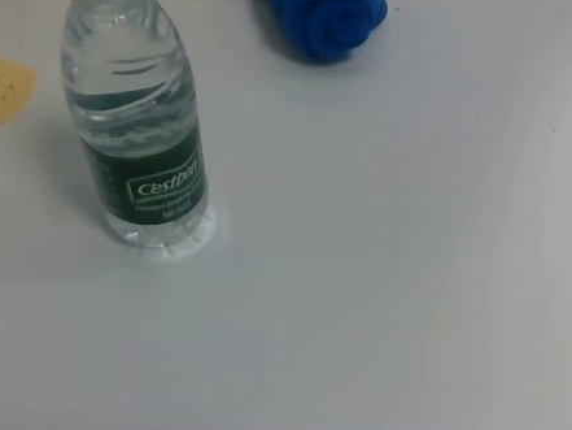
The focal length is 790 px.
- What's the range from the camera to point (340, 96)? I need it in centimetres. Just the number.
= 52.3
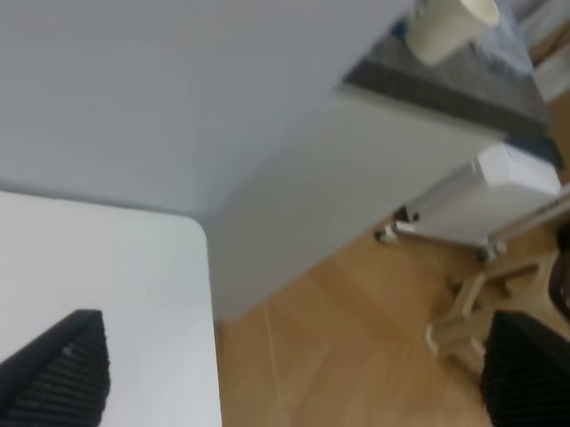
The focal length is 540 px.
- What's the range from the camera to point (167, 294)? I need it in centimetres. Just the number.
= 63.0
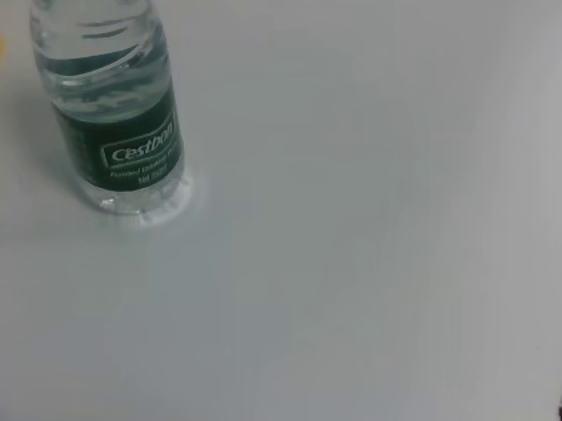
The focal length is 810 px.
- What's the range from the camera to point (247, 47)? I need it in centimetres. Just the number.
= 52.2
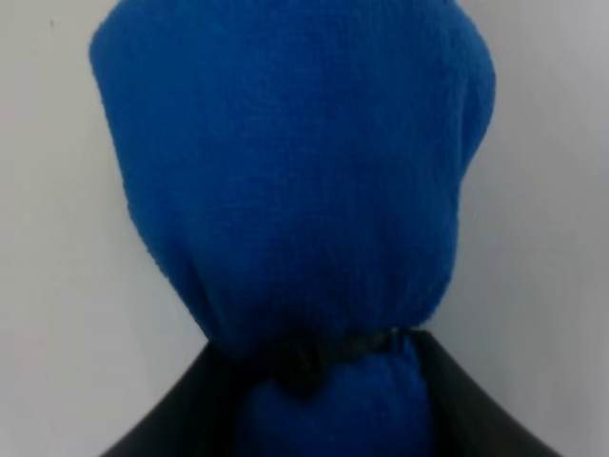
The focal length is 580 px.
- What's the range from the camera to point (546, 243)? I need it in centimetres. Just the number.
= 15.7
